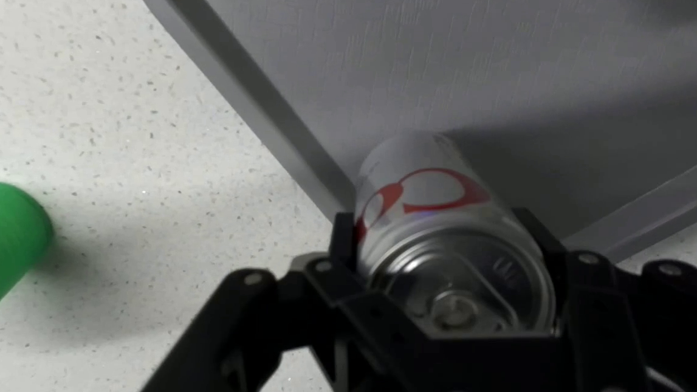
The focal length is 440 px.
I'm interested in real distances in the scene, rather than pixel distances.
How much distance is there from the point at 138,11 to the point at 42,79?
0.067m

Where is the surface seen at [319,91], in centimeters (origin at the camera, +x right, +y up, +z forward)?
(-1.5, 5.5, 23.1)

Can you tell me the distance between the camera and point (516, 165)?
9.63 inches

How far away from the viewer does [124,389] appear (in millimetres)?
326

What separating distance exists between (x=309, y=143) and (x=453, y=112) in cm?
7.8

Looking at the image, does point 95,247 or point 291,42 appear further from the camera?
point 95,247

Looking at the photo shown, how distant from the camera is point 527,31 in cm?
21.6

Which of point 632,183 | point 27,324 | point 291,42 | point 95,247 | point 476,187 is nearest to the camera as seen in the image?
point 476,187

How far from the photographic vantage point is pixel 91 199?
264 millimetres

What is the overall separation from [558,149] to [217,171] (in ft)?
0.623

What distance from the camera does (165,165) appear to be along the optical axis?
25.4 centimetres

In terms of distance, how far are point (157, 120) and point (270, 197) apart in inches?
2.93

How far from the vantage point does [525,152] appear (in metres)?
0.241

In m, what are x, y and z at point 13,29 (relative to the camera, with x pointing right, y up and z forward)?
(-0.172, 0.085, 0.226)

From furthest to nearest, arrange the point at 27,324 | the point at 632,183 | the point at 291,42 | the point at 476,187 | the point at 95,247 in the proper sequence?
the point at 27,324 > the point at 95,247 > the point at 632,183 > the point at 291,42 > the point at 476,187

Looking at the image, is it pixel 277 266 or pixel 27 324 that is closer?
pixel 277 266

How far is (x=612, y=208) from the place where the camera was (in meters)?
0.254

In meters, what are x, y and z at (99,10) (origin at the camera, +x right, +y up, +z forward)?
(-0.125, 0.093, 0.221)

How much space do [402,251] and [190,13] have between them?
0.158m

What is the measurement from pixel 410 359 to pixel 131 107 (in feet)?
0.723

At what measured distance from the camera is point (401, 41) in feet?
0.721

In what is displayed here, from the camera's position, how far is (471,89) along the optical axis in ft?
0.749

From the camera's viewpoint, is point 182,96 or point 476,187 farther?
point 182,96
